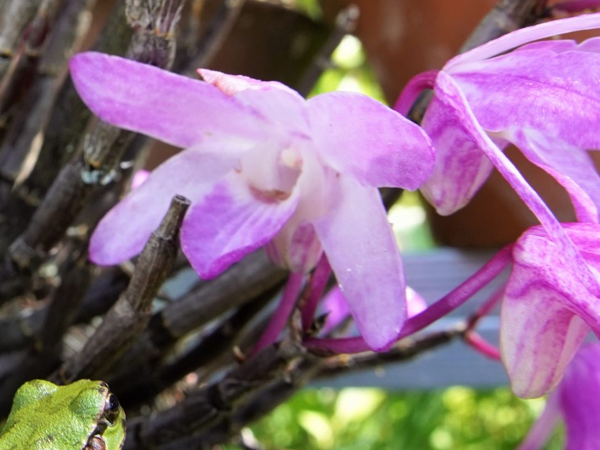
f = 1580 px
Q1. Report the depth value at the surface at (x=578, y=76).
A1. 19.8 centimeters.

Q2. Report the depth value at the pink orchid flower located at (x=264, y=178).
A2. 20.6 centimeters.

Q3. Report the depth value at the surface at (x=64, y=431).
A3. 20.9 centimeters.

